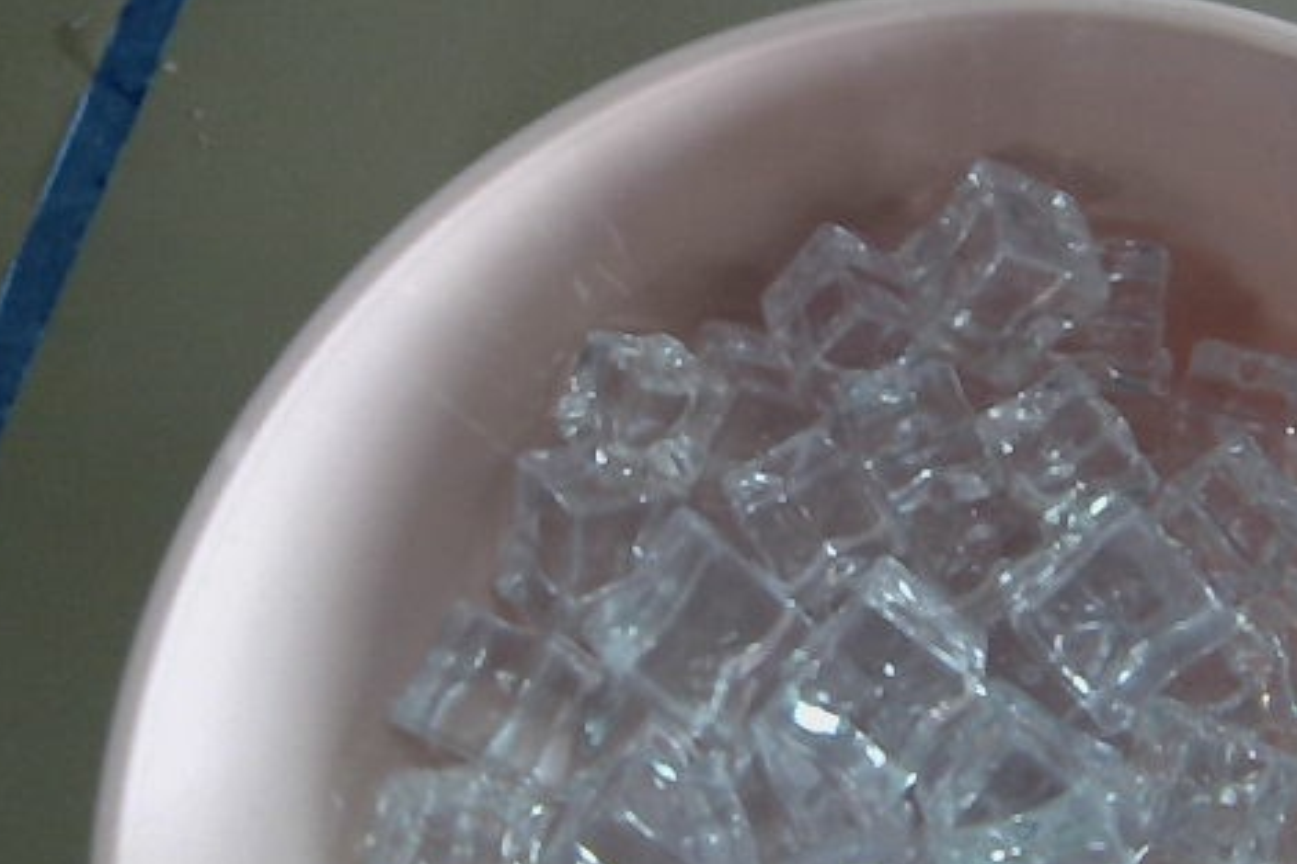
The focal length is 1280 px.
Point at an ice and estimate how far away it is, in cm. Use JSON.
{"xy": [694, 616], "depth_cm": 18.8}
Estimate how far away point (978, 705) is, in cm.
18.5
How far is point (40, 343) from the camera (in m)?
0.234
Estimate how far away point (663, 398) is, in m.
0.197
